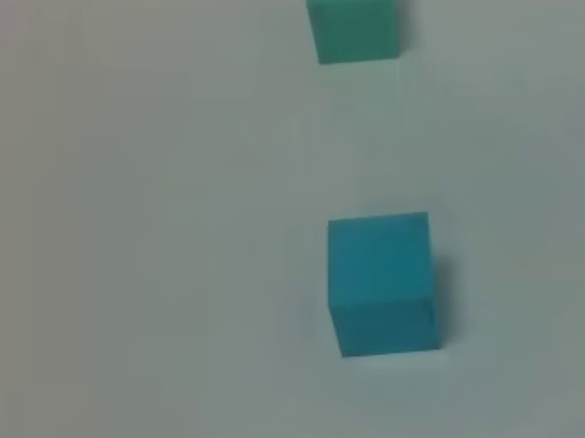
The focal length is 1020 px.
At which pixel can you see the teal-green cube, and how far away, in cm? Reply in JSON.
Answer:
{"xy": [351, 2], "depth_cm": 48.6}

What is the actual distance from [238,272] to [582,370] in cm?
15.0

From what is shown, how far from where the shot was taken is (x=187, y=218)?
0.466 m

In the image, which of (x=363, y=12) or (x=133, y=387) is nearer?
(x=133, y=387)

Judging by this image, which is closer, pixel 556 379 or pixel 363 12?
pixel 556 379

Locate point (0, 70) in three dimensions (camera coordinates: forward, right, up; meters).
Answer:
(0.548, -0.149, 0.076)

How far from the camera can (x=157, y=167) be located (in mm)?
488

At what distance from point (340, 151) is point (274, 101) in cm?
5.0

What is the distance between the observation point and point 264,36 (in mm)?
538

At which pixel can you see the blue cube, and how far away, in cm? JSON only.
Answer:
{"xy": [380, 284], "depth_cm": 37.9}

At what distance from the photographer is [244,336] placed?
1.376 feet

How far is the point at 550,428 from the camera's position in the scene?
0.373 m

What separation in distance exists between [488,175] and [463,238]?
1.50 inches

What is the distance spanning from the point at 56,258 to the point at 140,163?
0.062 metres

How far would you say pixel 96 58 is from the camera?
21.42 inches

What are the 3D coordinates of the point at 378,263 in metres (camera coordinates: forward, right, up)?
(0.385, 0.032, -0.017)

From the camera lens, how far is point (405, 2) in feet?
1.772

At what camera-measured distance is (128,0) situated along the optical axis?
57.1 cm

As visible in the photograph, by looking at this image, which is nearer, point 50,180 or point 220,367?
point 220,367
